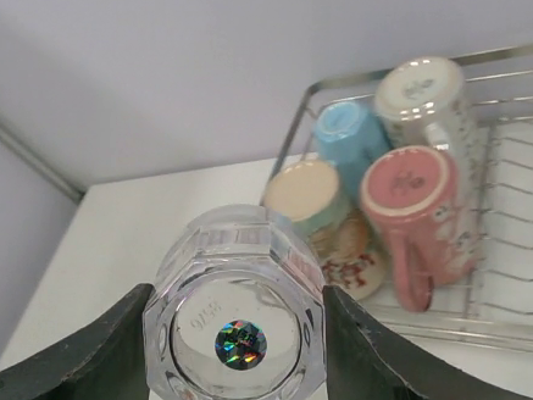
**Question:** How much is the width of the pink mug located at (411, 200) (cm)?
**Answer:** 7.7 cm

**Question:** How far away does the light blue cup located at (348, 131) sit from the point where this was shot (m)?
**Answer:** 0.496 m

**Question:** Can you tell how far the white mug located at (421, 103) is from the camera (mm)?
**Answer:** 456 mm

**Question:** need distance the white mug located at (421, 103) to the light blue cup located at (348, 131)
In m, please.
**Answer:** 0.077 m

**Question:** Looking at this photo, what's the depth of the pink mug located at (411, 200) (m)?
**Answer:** 0.402 m

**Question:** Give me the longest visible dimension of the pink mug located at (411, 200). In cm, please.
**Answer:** 13.9 cm

